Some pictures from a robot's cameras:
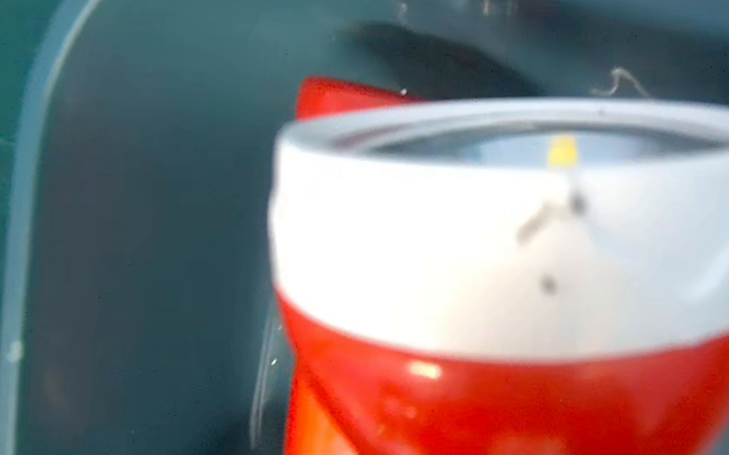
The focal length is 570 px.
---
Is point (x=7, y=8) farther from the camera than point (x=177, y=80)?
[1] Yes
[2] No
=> [1] Yes
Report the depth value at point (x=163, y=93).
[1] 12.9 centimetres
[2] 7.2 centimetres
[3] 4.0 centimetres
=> [1] 12.9 centimetres
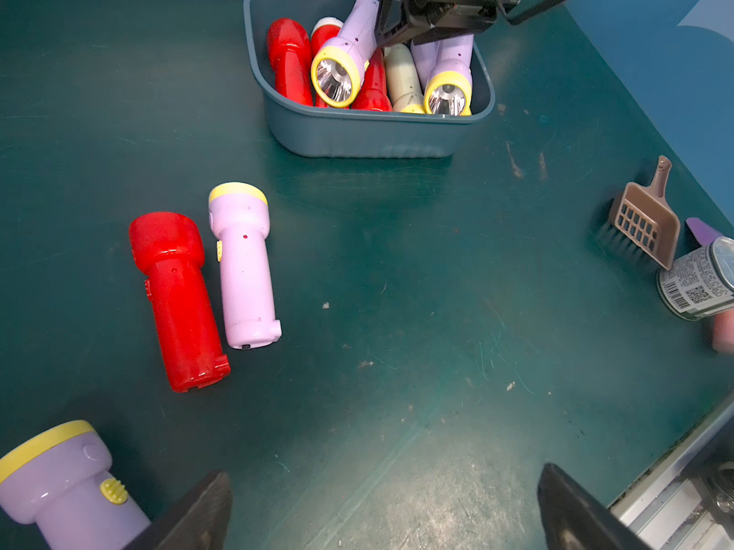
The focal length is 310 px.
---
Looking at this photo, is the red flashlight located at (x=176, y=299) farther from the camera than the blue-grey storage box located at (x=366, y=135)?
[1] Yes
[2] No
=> [2] No
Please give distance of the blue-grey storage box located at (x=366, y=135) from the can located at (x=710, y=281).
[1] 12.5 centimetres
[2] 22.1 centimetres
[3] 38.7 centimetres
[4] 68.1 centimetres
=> [3] 38.7 centimetres
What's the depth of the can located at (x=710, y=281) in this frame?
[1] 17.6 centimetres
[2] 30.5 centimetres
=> [2] 30.5 centimetres
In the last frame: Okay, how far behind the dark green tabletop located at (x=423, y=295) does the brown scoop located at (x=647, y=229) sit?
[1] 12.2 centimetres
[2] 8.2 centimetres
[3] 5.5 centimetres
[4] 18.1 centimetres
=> [2] 8.2 centimetres
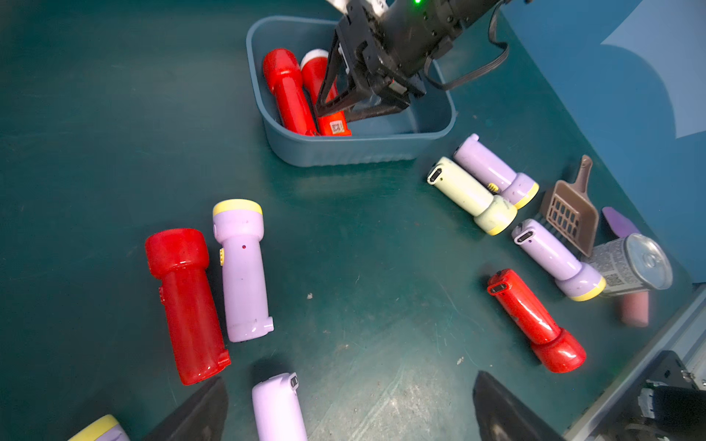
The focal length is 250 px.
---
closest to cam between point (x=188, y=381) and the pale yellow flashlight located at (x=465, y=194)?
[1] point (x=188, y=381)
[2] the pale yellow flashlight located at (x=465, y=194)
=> [1] point (x=188, y=381)
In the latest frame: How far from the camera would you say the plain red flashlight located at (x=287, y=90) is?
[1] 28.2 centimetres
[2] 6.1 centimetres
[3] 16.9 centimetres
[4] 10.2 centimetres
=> [1] 28.2 centimetres
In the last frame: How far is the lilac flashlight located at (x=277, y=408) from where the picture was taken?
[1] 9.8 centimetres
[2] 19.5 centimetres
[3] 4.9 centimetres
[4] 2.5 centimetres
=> [2] 19.5 centimetres
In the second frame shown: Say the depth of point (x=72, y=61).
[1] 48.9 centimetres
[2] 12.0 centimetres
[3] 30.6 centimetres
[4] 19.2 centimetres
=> [3] 30.6 centimetres
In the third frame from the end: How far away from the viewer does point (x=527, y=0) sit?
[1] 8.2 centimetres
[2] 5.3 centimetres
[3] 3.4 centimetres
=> [1] 8.2 centimetres
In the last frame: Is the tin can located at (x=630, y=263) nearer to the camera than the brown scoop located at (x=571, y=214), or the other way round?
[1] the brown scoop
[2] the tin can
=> [2] the tin can
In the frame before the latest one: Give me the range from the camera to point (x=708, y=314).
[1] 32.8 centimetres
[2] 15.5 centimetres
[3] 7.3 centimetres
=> [1] 32.8 centimetres
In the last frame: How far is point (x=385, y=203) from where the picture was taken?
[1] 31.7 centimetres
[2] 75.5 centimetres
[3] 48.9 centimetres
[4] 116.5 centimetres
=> [1] 31.7 centimetres
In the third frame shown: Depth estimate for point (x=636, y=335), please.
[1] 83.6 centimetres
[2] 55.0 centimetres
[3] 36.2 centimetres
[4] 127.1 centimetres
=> [3] 36.2 centimetres
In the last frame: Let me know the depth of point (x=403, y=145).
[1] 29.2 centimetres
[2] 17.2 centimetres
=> [1] 29.2 centimetres
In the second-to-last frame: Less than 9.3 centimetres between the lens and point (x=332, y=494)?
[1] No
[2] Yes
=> [1] No
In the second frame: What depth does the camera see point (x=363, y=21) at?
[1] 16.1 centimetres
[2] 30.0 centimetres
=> [2] 30.0 centimetres
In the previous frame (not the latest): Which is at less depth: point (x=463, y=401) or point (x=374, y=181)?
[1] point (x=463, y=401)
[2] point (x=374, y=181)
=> [1] point (x=463, y=401)
